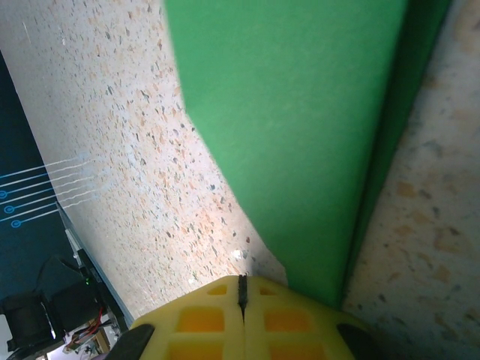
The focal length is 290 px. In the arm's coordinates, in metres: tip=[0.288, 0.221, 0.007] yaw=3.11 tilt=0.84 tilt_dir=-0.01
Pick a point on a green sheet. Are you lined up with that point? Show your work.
Green sheet: pixel (283, 78)
Going straight down, the gripper lands at: (253, 286)
Error right in the picture ≈ 0.011 m
Error up in the picture ≈ 0.065 m
Picture right, in the arm's axes = (cos(yaw), sin(yaw)) = (cos(3.11), sin(3.11)) = (-1.000, 0.032)
Picture up, in the arm's axes = (-sin(yaw), cos(yaw)) = (-0.032, -1.000)
Move = error right · picture right + error up · picture up = 0.011 · (-1.000, 0.032) + 0.065 · (-0.032, -1.000) = (-0.013, -0.065) m
Target = tip + move = (0.288, 0.221) + (-0.013, -0.065) = (0.275, 0.156) m
Length of the move = √((-0.013)² + (-0.065)²) = 0.066 m
Lined up (within 0.02 m)? 0.066 ≥ 0.02, so no
